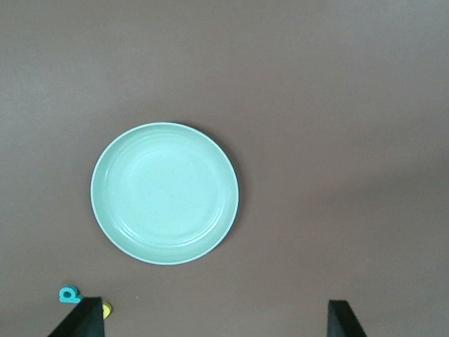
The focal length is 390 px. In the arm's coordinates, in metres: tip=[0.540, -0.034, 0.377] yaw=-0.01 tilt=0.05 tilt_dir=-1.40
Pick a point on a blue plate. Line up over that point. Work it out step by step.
Blue plate: at (164, 189)
Going straight down, the gripper lands at: (231, 170)
Gap right in the picture: about -0.096 m
Gap up in the picture: about -0.028 m
Picture right, in the arm's axes = (cos(yaw), sin(yaw)) = (cos(-0.01), sin(-0.01)) = (1.000, -0.010)
Picture up, in the arm's axes = (-sin(yaw), cos(yaw)) = (0.010, 1.000)
Move = gap right * picture right + gap up * picture up = -0.096 * (1.000, -0.010) + (-0.028) * (0.010, 1.000) = (-0.096, -0.027) m
Target = tip + move = (0.540, -0.034) + (-0.096, -0.027) = (0.444, -0.061) m
Distance to move = sqrt((-0.096)^2 + (-0.027)^2) = 0.100 m
Lined up before moving (within 0.02 m)? 0.100 >= 0.02, so no
